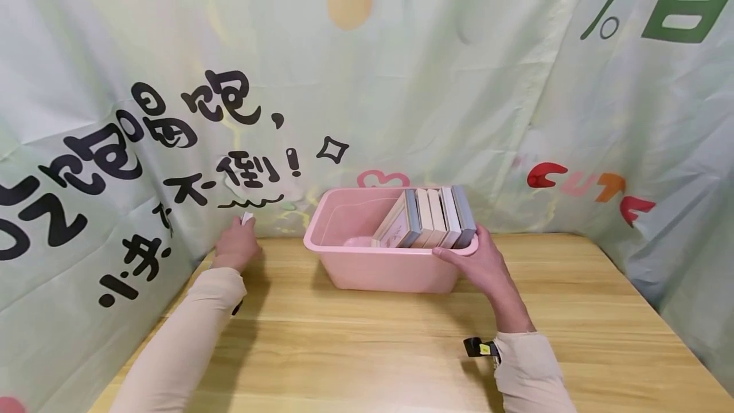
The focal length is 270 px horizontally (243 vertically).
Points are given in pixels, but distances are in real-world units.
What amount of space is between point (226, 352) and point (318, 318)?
0.184 m

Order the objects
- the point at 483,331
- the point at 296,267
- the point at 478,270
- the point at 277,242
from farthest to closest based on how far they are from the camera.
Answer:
the point at 277,242 → the point at 296,267 → the point at 483,331 → the point at 478,270

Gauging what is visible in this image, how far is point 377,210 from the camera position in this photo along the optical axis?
2.240 ft

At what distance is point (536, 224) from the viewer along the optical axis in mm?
676

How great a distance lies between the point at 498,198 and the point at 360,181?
0.325 meters

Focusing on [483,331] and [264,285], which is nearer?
[483,331]

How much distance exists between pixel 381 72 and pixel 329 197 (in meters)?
0.311

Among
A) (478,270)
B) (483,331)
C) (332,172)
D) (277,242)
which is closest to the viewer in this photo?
(478,270)

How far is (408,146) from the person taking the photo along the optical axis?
0.546 m

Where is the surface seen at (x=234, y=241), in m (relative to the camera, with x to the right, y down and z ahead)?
(-0.236, 0.071, 0.497)

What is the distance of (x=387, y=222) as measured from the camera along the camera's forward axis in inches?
25.26

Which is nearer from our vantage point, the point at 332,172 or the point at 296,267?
the point at 332,172

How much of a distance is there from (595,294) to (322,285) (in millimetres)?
561

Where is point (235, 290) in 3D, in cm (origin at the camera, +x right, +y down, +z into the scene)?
(-19.9, 14.7, 42.4)

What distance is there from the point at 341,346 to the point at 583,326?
44.3 centimetres

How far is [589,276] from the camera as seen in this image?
0.561 m

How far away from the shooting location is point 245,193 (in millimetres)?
658

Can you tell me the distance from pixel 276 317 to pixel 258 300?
0.237 ft

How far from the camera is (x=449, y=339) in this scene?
0.492 metres

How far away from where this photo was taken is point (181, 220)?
0.644 metres

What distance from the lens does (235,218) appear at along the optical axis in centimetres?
57.0

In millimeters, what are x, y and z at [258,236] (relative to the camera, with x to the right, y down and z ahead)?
(-316, 102, 817)

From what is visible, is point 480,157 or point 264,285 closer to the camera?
point 480,157
